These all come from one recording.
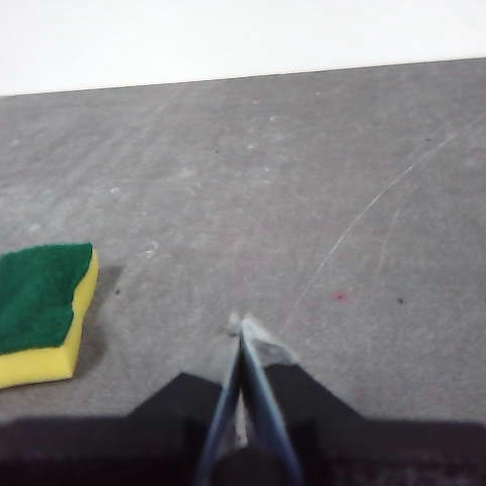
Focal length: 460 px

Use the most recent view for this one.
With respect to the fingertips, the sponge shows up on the left side of the frame.
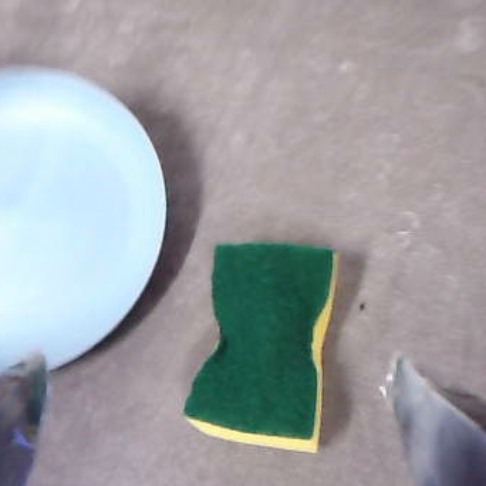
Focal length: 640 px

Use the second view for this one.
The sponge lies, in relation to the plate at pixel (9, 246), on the right side of it in the image.
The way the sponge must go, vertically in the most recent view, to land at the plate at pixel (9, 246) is up.
